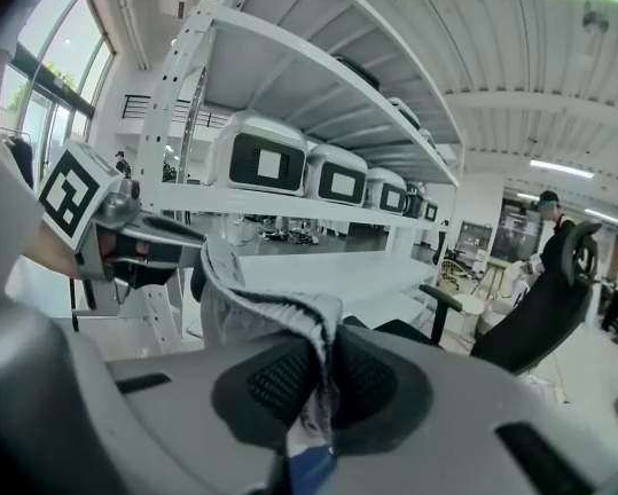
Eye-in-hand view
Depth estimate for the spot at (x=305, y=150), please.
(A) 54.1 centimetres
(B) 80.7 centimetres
A
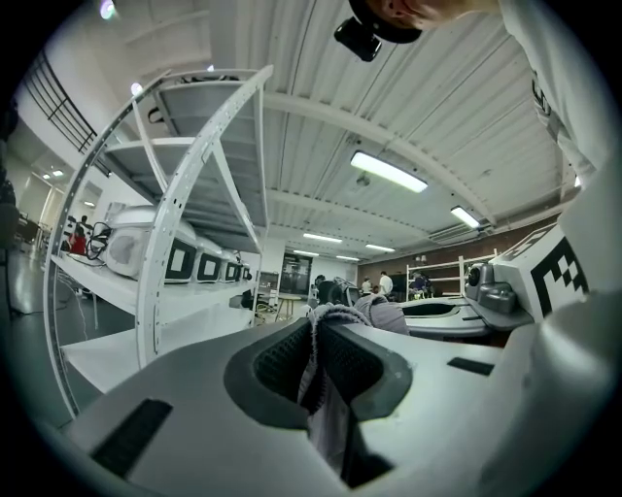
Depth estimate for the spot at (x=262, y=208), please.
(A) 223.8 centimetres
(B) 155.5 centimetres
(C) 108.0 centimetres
B
